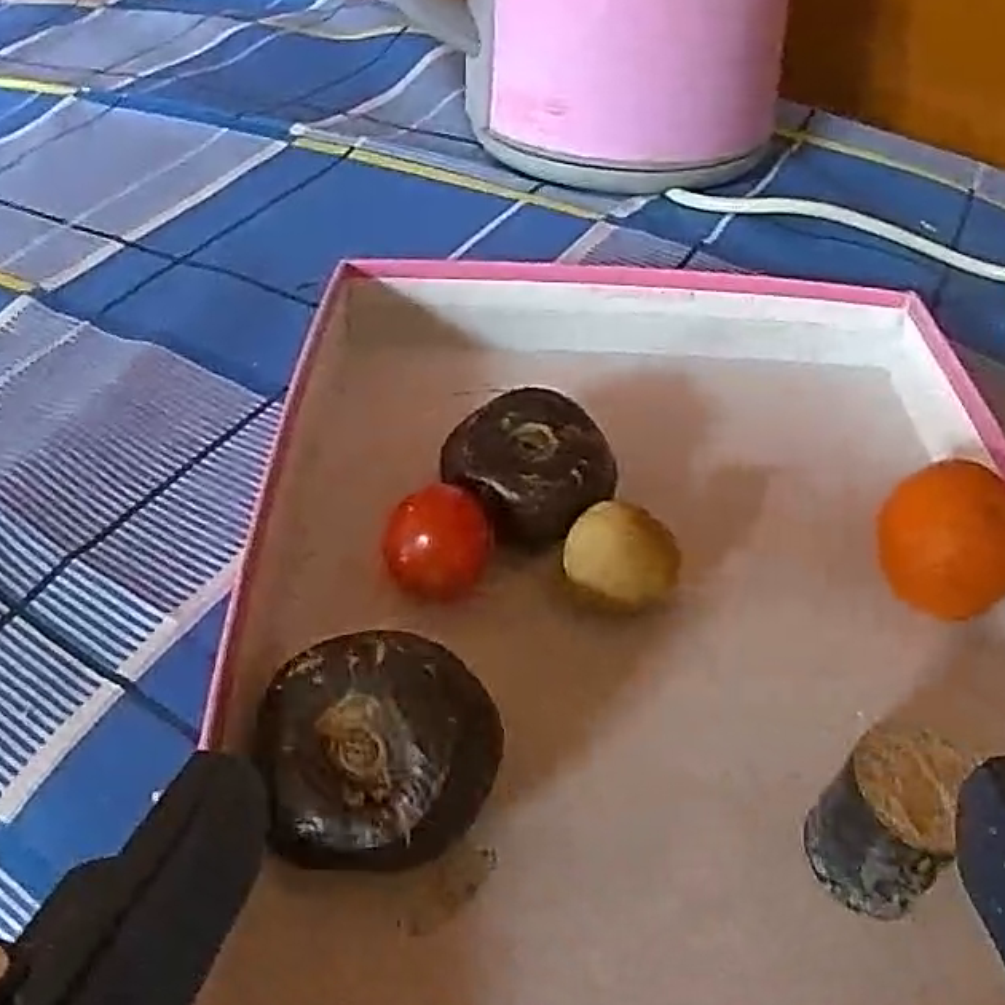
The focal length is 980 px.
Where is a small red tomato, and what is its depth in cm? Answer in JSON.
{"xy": [439, 539], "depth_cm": 21.9}
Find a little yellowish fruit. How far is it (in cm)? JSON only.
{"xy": [618, 557], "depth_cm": 21.9}
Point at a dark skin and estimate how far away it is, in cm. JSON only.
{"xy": [882, 822], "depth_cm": 16.8}
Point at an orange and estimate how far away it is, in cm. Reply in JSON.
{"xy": [951, 539], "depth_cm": 22.3}
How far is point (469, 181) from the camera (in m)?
0.410
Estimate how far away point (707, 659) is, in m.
0.226
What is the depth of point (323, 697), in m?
0.176
